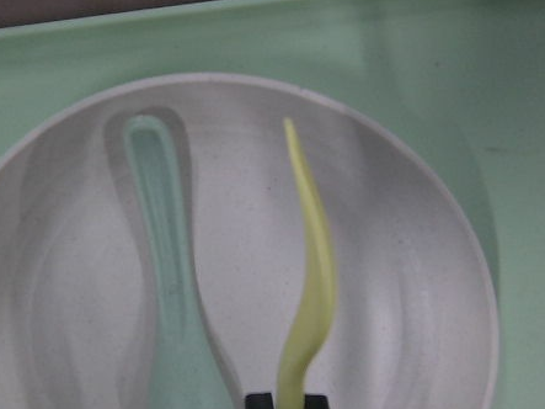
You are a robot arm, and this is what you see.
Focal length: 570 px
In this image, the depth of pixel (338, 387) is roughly 22.4 centimetres.
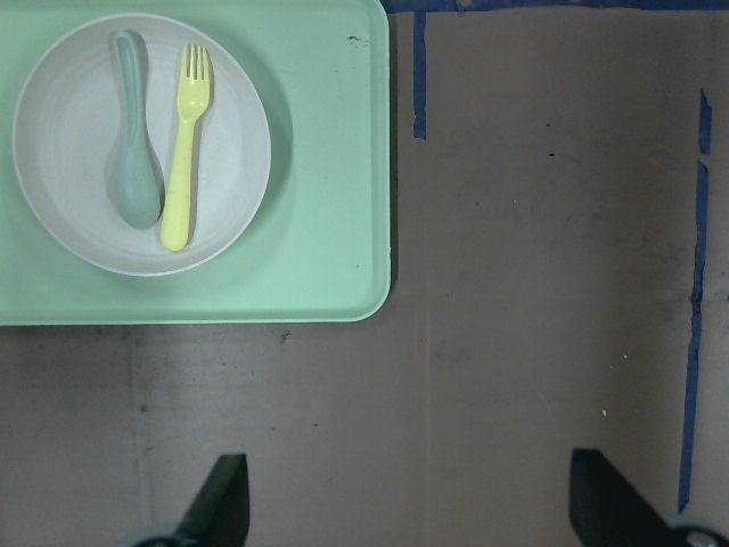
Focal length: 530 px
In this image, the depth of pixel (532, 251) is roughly 44.6 centimetres.
